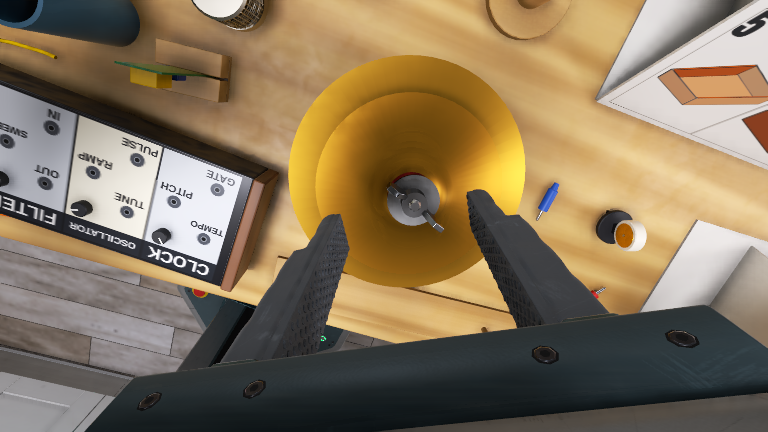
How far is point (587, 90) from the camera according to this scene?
1.208 feet

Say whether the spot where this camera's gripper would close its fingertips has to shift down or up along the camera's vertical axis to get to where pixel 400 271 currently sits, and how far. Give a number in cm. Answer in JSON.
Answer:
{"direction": "down", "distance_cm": 4.5}

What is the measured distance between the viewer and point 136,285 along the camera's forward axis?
4.413 feet

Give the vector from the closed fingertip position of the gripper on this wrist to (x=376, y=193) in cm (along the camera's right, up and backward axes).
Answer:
(-1.9, 2.0, -6.0)

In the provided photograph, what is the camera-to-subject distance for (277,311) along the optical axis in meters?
0.119

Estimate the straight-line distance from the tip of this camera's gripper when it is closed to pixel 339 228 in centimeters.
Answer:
4.0

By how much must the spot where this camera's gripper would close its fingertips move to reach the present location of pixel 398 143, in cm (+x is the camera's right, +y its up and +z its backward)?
(-0.2, 5.7, -5.6)

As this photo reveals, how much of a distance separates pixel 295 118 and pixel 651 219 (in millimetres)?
428

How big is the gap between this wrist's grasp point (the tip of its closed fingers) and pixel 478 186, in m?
0.098

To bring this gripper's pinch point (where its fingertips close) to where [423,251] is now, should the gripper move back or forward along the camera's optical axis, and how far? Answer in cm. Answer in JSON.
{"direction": "forward", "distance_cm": 8.8}

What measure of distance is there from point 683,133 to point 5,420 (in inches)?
74.78

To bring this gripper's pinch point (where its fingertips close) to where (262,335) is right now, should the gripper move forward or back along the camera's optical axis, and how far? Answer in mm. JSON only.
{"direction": "back", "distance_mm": 100}

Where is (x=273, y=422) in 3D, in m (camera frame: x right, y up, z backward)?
(-0.020, -0.038, -0.064)

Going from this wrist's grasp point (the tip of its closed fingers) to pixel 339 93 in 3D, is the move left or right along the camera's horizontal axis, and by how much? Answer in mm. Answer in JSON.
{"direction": "left", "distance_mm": 47}

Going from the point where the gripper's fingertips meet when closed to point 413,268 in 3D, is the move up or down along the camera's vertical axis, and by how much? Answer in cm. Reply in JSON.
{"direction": "down", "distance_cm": 4.2}

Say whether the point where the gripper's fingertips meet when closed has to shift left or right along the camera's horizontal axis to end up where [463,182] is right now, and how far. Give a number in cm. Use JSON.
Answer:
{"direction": "right", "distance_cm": 4.9}

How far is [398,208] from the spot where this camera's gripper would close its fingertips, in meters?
0.048

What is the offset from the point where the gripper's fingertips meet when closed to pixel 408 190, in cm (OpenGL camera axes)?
(0.4, 2.1, -3.9)

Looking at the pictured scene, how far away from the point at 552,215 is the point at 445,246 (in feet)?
0.622

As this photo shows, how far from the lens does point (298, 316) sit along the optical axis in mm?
121
